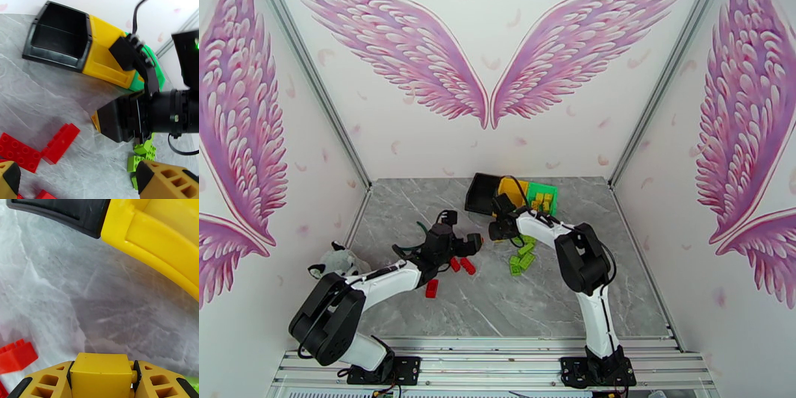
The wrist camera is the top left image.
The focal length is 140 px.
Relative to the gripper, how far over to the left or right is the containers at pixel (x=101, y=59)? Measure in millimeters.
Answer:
60 mm right
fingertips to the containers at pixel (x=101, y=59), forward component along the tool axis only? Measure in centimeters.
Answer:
31.3 cm
